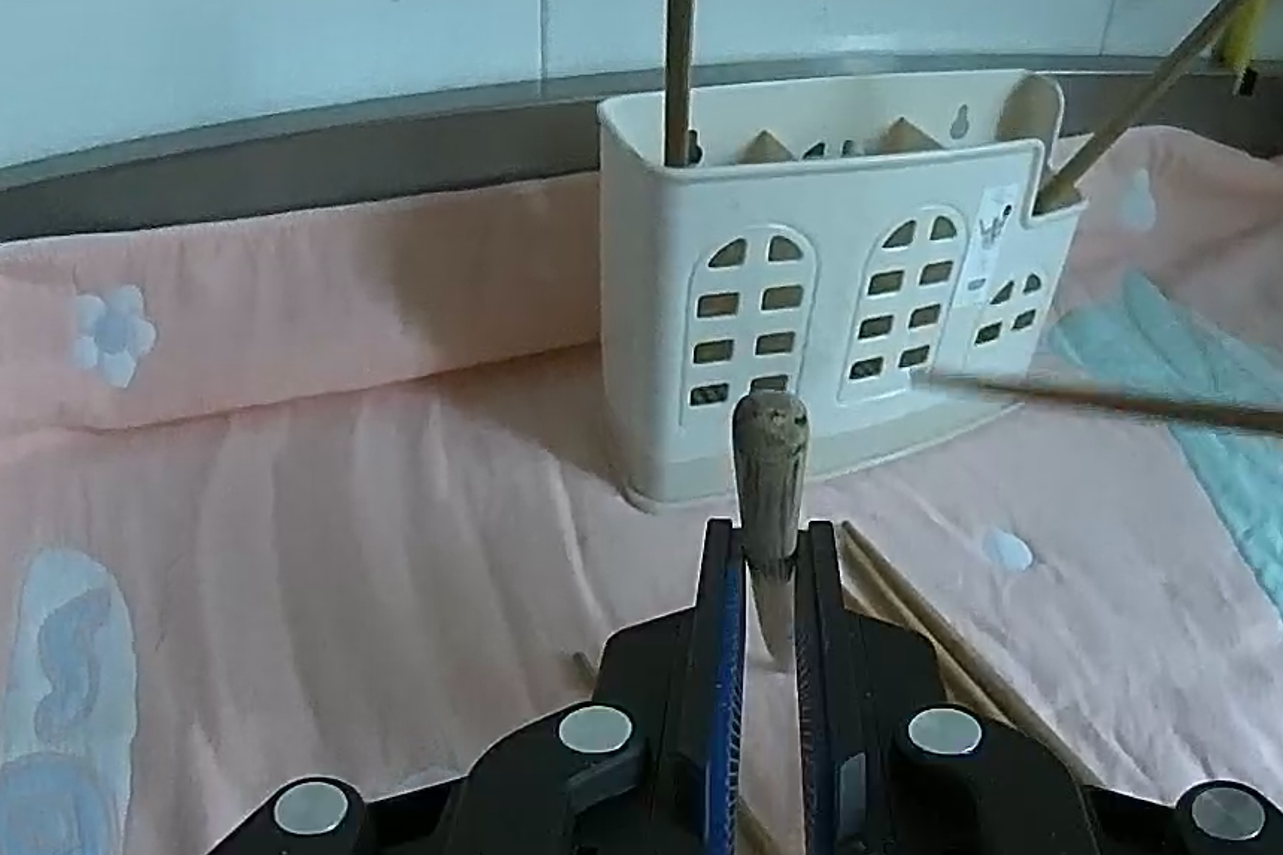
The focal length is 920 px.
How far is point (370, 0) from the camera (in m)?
0.338
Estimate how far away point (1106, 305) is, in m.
0.503
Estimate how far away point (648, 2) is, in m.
0.392
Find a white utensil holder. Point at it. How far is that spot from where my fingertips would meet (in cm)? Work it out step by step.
Where the fingertips would meet: at (769, 556), depth ≈ 13.1 cm
White utensil holder: at (891, 258), depth ≈ 31.6 cm
Ahead = object depth - fingertip depth = 31.6 - 13.1 = 18.5 cm
Right of the fingertips ≈ 4.2 cm
Down from the fingertips ≈ -5.5 cm
Distance = √(ahead² + right² + down²) = √(18.5² + 4.2² + (-5.5)²) = 19.8 cm
